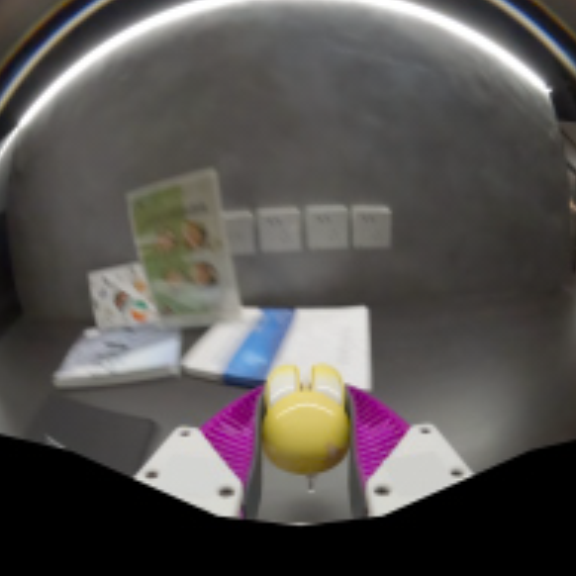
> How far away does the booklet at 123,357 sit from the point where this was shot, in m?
Around 0.428 m
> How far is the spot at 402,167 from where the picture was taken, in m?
Around 0.501 m
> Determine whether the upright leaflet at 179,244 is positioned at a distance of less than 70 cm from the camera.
Yep
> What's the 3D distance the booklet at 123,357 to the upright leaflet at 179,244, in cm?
Around 25.8 cm
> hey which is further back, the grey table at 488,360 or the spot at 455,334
The spot at 455,334
